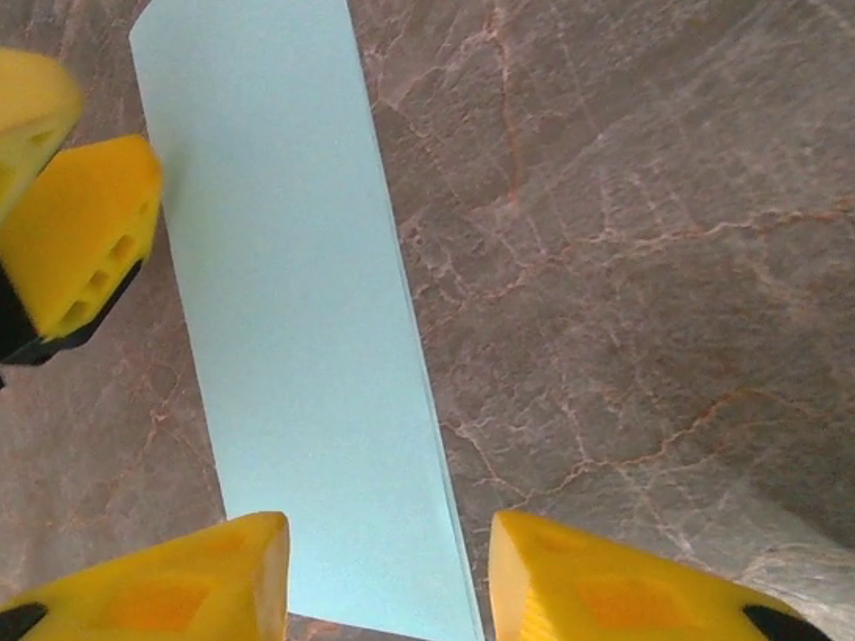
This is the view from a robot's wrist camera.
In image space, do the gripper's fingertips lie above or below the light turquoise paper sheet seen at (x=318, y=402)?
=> Below
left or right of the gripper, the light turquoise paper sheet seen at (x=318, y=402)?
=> Left
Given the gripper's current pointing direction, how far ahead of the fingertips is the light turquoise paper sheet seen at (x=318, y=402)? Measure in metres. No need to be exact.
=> About 0.08 metres
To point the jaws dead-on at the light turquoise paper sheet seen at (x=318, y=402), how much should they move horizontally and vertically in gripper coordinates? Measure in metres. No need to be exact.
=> Left: 0.02 metres, down: 0.03 metres
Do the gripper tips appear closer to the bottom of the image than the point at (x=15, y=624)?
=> No
